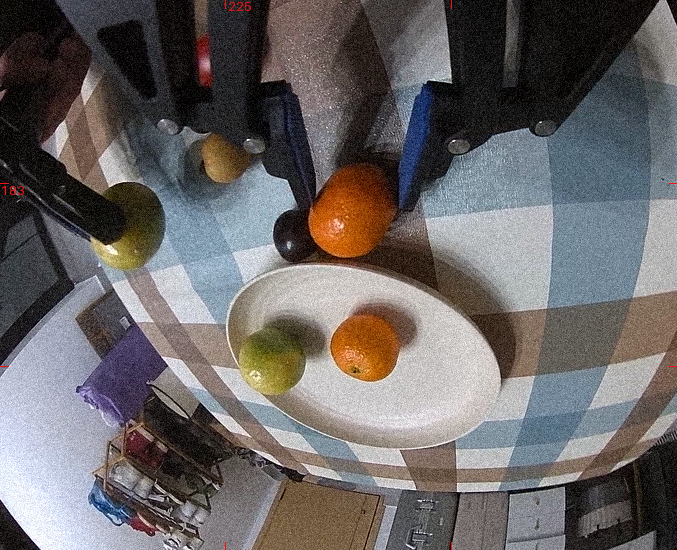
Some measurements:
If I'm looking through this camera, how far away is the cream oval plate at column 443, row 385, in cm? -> From where the picture was taken, the cream oval plate at column 443, row 385 is about 19.3 centimeters away.
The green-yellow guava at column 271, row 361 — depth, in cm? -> The depth of the green-yellow guava at column 271, row 361 is 18.2 centimeters.
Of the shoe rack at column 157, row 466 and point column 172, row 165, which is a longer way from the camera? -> For the shoe rack at column 157, row 466 versus point column 172, row 165, the deeper object is the shoe rack at column 157, row 466.
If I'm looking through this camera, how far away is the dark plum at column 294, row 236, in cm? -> The dark plum at column 294, row 236 is at a depth of 14.3 centimeters.
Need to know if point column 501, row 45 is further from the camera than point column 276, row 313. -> No
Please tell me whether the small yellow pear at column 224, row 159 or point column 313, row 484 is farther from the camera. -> Between point column 313, row 484 and the small yellow pear at column 224, row 159, the one that lies farther from the camera is point column 313, row 484.
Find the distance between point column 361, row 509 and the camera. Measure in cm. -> From the look of it, point column 361, row 509 is 169.2 centimeters from the camera.
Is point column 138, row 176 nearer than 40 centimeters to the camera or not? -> Yes
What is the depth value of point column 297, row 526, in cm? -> Point column 297, row 526 has a depth from the camera of 166.7 centimeters.
